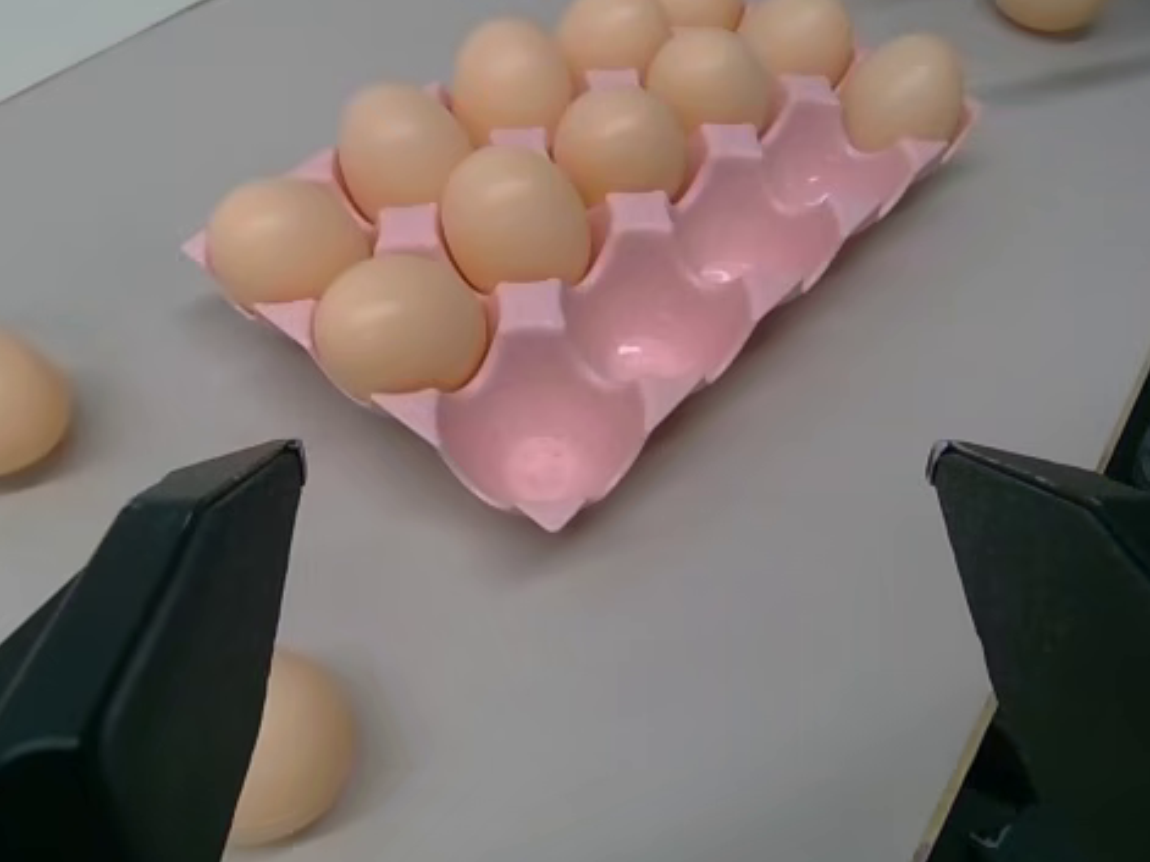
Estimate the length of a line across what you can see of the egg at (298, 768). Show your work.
True size ~ 3.3 cm
Edge pixels: (281, 841), (323, 668)
Apparent size = sqrt((323 - 281)**2 + (841 - 668)**2) = 178 px
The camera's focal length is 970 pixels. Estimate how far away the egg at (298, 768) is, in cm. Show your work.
Distance = focal length * true size / apparent size = 970 * 3.3 / 178 = 18.0 cm
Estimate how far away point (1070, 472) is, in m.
0.088
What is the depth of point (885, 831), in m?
0.191
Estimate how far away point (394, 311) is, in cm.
22.9
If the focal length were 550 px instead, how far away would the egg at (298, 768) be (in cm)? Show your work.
Distance = focal length * true size / apparent size = 550 * 3.3 / 178 = 10.2 cm
